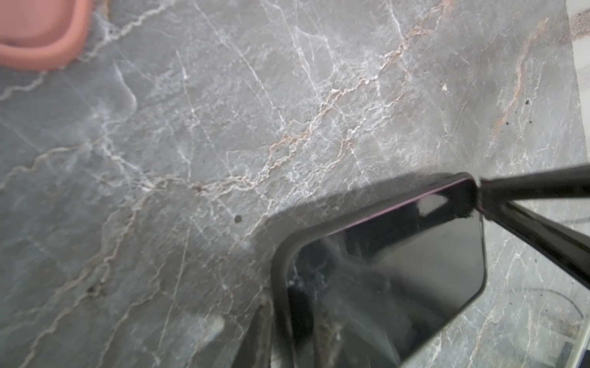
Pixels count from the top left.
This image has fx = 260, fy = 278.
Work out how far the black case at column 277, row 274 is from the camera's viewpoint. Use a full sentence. Seen from the camera, the black case at column 277, row 274 lies at a depth of 10.2cm.
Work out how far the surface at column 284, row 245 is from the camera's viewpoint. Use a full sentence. Seen from the camera, the surface at column 284, row 245 lies at a depth of 10.5cm.
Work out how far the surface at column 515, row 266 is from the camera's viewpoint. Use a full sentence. Seen from the camera, the surface at column 515, row 266 lies at a depth of 22.0cm.
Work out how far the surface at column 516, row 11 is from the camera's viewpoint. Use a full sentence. Seen from the camera, the surface at column 516, row 11 lies at a depth of 22.0cm.
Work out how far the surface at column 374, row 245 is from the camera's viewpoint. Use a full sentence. Seen from the camera, the surface at column 374, row 245 lies at a depth of 12.4cm.
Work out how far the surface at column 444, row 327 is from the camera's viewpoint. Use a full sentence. Seen from the camera, the surface at column 444, row 327 lies at a depth of 15.9cm.
